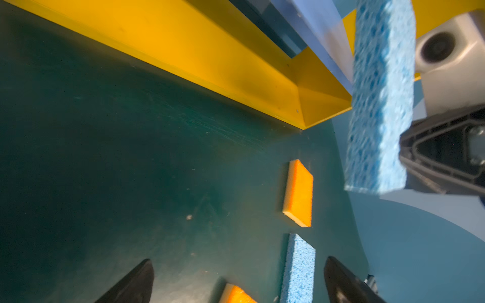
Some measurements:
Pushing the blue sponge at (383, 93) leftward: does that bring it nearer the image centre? Yes.
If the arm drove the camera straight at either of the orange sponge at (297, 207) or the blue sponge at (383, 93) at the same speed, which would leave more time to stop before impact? The orange sponge.
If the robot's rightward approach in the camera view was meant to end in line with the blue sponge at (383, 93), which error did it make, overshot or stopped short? Stopped short.
